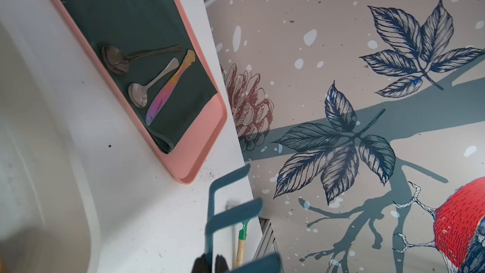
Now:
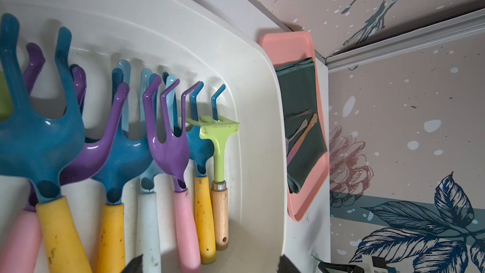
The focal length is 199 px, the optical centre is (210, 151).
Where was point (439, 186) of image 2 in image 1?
[326, 98]
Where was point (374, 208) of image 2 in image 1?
[282, 139]
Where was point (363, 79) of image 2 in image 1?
[242, 2]
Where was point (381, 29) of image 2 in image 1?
out of view
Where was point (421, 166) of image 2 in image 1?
[309, 84]
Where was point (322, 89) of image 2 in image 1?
[198, 20]
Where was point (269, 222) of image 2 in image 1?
[71, 215]
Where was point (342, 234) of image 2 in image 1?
[262, 175]
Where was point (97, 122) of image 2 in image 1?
out of view
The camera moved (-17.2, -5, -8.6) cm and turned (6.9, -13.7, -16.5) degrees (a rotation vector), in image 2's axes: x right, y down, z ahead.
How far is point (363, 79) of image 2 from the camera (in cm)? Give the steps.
In image 1: (242, 2)
Lens distortion: small, but non-square pixels can throw off triangulation
Depth ~ 64.7 cm
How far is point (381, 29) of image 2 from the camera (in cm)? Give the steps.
In image 1: out of view, so can't triangulate
Depth ~ 58.3 cm
